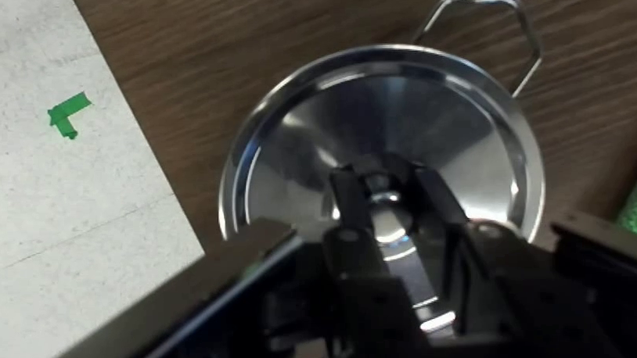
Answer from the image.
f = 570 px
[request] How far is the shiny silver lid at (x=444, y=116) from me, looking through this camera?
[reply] ~0.184 m.
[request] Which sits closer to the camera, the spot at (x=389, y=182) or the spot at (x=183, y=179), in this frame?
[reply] The spot at (x=389, y=182).
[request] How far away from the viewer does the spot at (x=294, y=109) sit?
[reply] ~0.184 m.
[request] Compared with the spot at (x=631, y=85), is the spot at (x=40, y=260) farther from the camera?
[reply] Yes.
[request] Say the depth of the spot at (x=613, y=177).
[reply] ~0.219 m.
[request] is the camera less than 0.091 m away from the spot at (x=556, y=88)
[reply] No.
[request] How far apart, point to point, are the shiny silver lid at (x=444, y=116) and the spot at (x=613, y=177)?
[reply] ~0.080 m.
